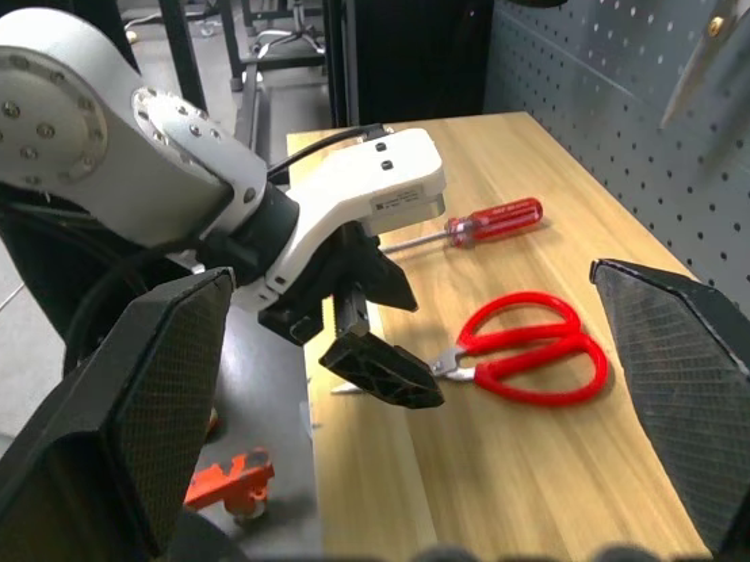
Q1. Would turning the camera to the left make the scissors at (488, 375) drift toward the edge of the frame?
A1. yes

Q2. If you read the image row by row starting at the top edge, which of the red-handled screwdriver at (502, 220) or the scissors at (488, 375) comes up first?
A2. the red-handled screwdriver

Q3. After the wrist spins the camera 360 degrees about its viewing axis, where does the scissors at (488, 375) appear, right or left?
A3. right

